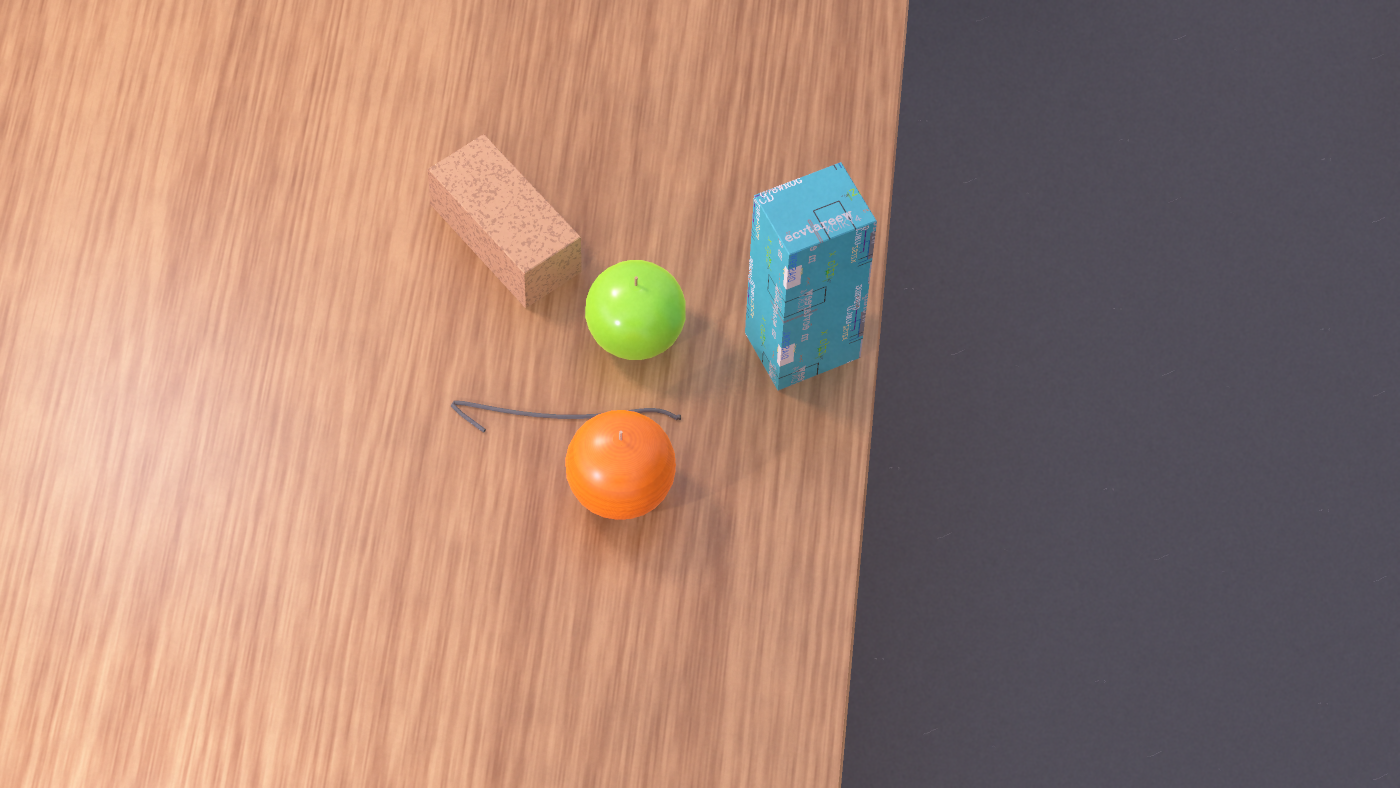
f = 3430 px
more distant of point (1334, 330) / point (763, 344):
point (1334, 330)
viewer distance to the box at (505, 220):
2.7 m
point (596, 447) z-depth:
2.6 m
